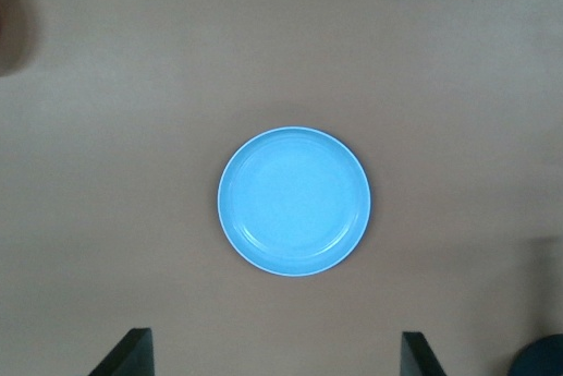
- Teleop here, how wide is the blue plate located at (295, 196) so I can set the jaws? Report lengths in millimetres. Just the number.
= 196
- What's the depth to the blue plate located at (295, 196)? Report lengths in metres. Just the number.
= 0.558
